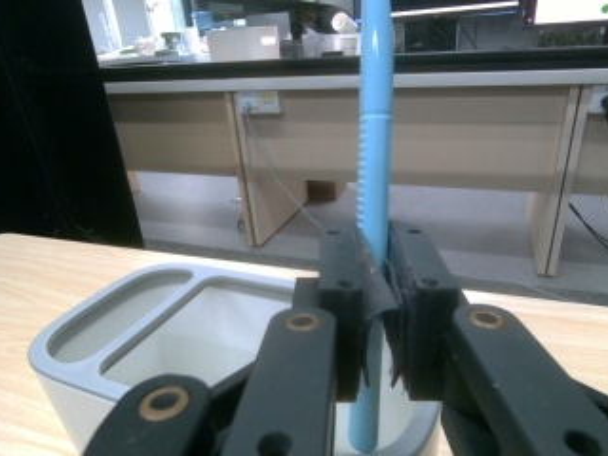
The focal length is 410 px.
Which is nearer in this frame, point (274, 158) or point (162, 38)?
point (274, 158)

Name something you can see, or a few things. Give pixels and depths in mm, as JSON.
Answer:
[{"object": "toothbrush", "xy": [373, 143], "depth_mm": 95}, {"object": "holder", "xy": [95, 329], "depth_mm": 179}]

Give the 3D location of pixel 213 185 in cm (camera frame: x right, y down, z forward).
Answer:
(-57.2, -27.4, 269.6)

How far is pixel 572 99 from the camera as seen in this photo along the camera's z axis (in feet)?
3.716

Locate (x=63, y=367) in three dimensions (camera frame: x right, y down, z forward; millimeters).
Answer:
(-82, 48, 147)

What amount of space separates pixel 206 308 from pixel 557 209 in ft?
4.738

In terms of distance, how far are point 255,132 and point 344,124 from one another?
13.93 inches

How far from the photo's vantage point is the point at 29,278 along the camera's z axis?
1.495ft

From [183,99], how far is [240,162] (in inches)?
12.55

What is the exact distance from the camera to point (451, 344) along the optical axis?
0.229 feet

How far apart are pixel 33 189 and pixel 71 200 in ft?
0.350

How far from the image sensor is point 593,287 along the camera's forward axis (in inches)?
54.25

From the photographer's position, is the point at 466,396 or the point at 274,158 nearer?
the point at 466,396

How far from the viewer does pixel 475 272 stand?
5.078ft

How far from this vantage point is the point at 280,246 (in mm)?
1854

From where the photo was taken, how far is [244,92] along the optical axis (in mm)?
1504

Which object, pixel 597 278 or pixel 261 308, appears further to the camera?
pixel 597 278

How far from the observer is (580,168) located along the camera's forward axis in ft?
4.000
